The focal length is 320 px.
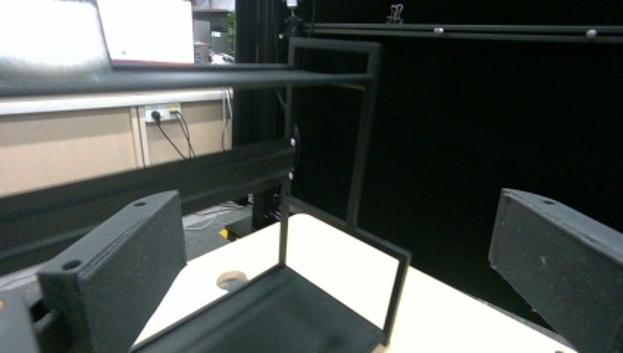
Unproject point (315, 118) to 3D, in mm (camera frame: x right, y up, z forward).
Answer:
(21, 237, 1316)

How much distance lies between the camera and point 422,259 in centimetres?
106.5

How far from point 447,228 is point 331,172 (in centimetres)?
49.3

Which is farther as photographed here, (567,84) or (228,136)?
(228,136)

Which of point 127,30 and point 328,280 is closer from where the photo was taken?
point 328,280

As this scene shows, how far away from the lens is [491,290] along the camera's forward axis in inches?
36.36

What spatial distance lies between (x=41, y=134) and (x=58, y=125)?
6.2cm

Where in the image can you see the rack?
(346, 183)

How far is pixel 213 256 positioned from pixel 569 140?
0.838 metres

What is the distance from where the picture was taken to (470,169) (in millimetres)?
918

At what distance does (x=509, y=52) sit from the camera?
837mm

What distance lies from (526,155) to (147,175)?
0.882 m

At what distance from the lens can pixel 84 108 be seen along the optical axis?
1.272 meters

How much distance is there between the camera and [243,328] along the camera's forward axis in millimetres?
389

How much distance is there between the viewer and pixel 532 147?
80.4 centimetres

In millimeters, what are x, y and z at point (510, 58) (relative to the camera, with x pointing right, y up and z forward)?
(529, 311, 833)

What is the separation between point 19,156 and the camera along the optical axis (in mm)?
1178

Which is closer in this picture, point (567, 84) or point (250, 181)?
point (250, 181)
